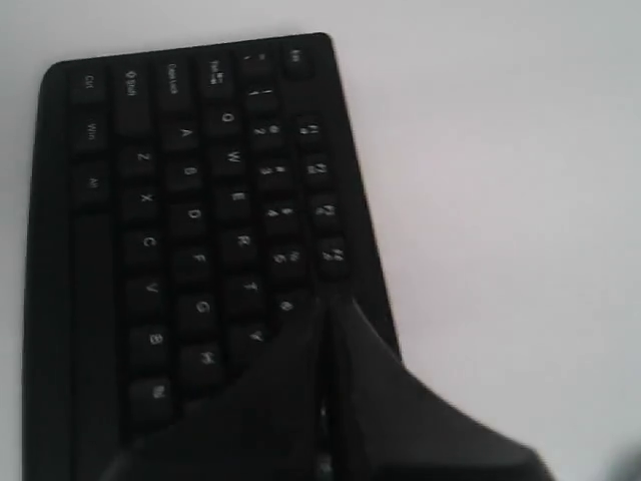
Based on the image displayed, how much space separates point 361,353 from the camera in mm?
87

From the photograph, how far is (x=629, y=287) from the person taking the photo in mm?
225

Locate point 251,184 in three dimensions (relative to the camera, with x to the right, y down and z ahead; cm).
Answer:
(-2.9, -1.6, 21.3)

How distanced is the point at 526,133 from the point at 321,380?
0.648ft

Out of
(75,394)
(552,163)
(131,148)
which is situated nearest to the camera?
(75,394)

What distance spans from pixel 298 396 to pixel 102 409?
0.462ft

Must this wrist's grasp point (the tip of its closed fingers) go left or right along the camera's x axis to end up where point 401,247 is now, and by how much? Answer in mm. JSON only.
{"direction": "right", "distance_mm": 36}

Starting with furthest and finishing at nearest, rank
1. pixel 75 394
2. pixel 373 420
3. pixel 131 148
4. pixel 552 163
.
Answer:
1. pixel 552 163
2. pixel 131 148
3. pixel 75 394
4. pixel 373 420

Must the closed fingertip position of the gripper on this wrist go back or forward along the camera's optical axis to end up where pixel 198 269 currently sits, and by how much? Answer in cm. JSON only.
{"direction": "forward", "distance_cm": 7.9}

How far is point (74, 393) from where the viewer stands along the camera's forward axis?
0.18 metres

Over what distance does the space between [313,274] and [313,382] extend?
0.12 meters

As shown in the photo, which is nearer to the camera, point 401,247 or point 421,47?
point 401,247

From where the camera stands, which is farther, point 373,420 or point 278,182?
point 278,182

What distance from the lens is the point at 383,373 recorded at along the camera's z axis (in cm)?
8.0

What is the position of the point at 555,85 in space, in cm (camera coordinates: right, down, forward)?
(12.1, -7.0, 25.7)

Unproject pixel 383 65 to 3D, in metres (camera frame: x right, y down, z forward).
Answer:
(0.033, -0.080, 0.256)

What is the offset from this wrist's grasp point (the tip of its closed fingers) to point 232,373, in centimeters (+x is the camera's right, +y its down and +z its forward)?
(-3.4, 2.4, 6.8)

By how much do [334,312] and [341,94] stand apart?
14.8 centimetres

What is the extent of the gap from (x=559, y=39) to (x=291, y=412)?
0.27 meters

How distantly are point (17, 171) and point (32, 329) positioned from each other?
7.6 cm

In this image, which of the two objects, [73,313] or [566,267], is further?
[566,267]

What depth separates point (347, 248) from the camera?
20.6 cm

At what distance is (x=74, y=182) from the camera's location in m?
0.21

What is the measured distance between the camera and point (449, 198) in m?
0.23

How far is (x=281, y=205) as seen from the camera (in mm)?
209

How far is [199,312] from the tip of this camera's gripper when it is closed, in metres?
0.09

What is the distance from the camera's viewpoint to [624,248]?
0.758ft
